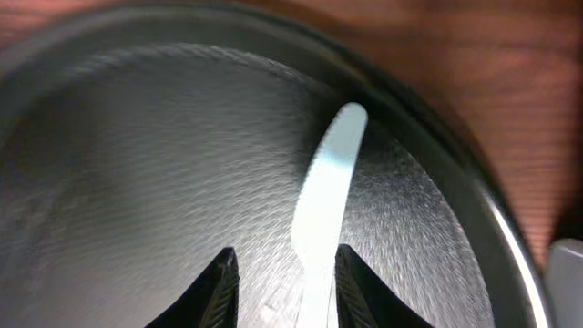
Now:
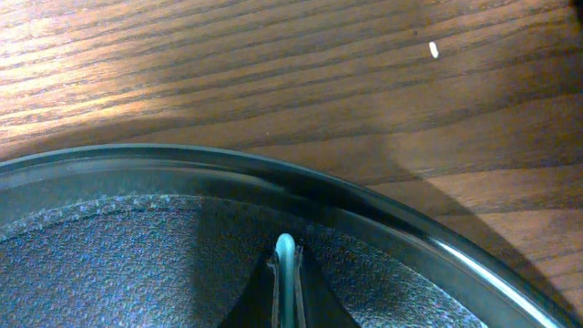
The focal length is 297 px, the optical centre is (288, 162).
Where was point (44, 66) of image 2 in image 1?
out of view
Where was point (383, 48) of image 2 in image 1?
out of view
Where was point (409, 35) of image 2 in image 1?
out of view
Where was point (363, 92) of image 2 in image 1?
out of view
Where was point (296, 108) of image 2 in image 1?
out of view
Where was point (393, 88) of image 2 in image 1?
out of view
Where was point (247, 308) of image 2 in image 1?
on the gripper
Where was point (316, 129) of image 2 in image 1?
out of view
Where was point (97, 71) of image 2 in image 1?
out of view
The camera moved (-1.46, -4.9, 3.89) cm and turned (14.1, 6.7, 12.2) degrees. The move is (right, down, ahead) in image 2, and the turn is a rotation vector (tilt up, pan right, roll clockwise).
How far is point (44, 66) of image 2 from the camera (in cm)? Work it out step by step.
In image 1: out of view, so can't triangulate
Depth ≈ 12.3 cm
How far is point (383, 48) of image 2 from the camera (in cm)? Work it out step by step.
In image 1: out of view, so can't triangulate
Depth ≈ 11.4 cm
